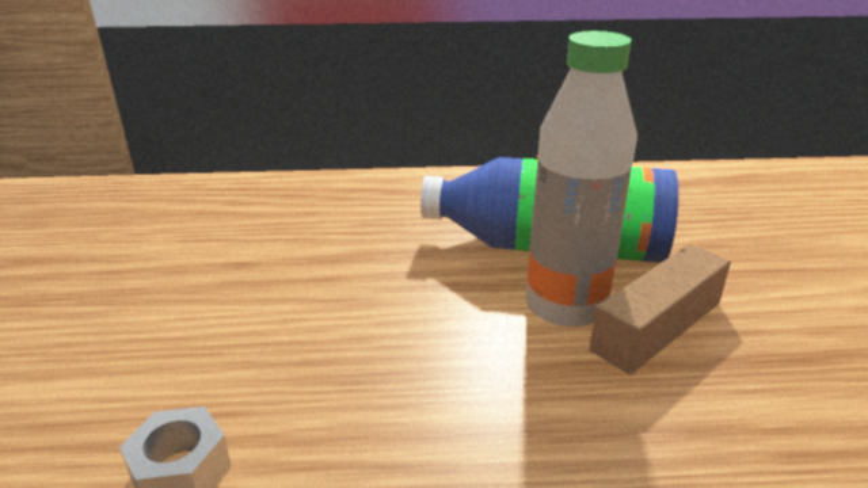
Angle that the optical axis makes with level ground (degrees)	31
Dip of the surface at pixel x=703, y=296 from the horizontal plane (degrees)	90
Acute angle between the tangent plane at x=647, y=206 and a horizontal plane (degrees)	53
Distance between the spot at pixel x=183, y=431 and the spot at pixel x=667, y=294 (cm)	25.8
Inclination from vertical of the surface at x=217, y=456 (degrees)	1
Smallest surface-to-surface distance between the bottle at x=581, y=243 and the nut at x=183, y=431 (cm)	19.2
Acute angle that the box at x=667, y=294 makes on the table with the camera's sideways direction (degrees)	42
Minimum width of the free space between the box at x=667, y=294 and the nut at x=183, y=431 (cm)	19.7
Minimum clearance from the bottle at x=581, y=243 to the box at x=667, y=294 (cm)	1.3
